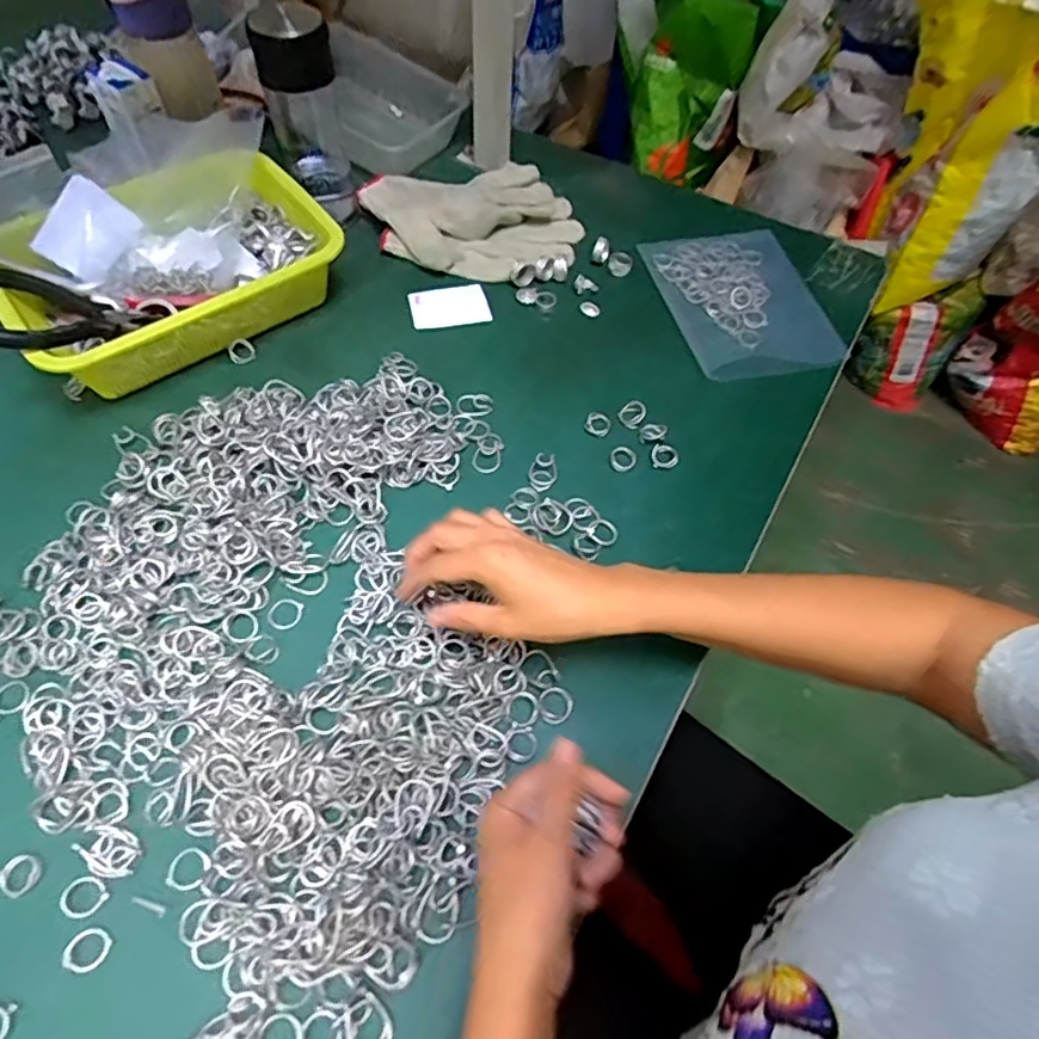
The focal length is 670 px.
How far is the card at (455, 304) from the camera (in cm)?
64.8
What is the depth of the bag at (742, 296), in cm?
64.2
